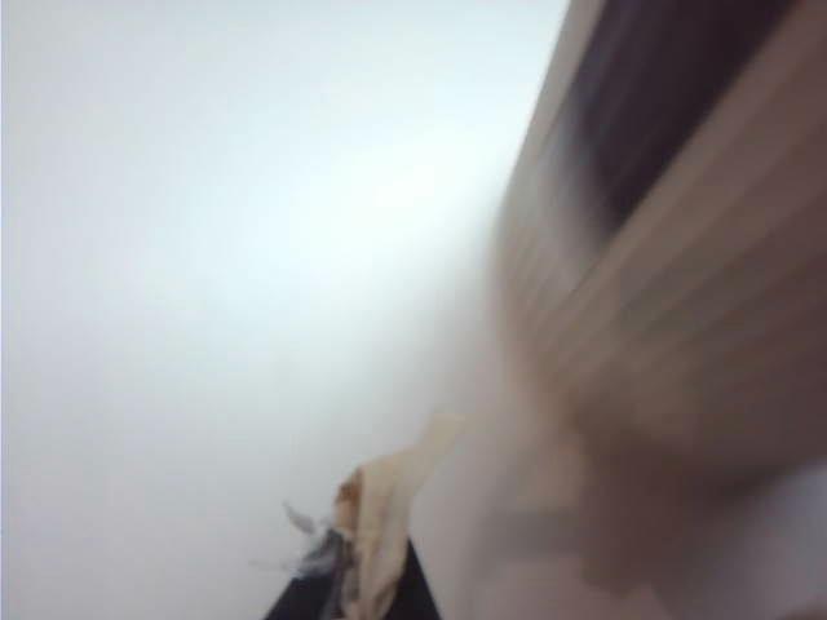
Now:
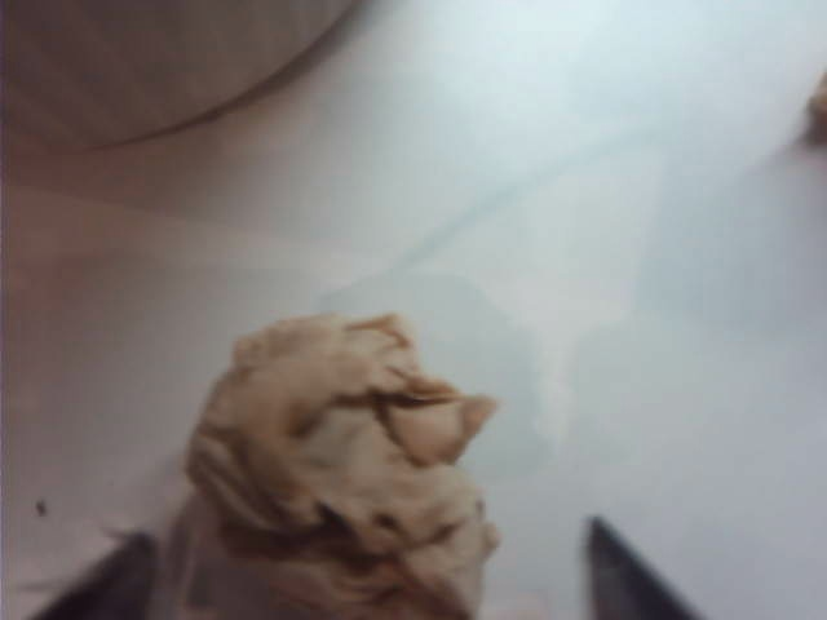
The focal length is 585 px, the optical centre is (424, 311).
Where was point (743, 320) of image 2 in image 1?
out of view
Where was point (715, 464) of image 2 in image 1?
out of view
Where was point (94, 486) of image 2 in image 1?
out of view
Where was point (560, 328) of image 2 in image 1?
out of view
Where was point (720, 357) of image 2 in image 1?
out of view
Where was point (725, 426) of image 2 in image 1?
out of view
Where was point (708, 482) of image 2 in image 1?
out of view
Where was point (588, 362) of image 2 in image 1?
out of view
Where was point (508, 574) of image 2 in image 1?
out of view
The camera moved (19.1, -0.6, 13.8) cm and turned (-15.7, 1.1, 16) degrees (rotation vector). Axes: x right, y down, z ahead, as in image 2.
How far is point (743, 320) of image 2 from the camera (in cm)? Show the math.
In image 1: out of view, so can't triangulate
Depth by eye ≈ 13.6 cm
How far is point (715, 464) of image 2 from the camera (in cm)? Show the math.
In image 1: out of view, so can't triangulate
Depth by eye ≈ 13.1 cm
